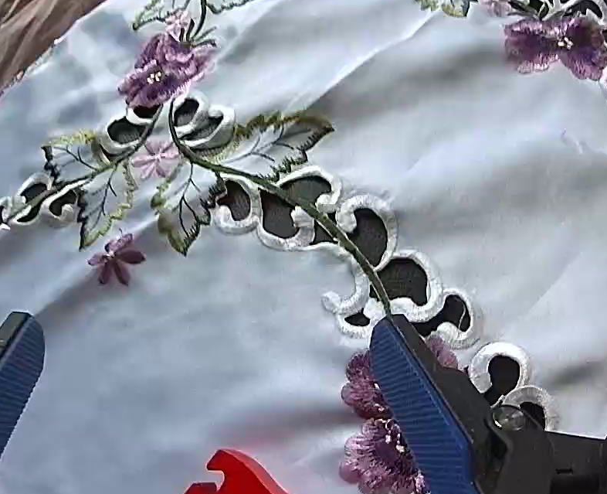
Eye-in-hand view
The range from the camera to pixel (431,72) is 21.4 centimeters.
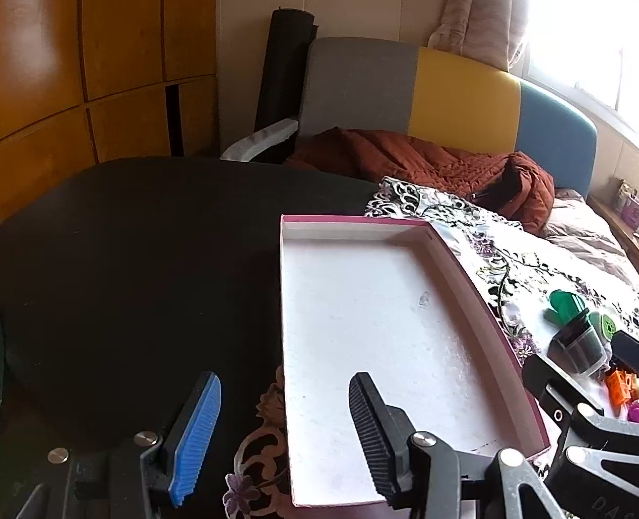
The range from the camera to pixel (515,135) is 84.0 centimeters.
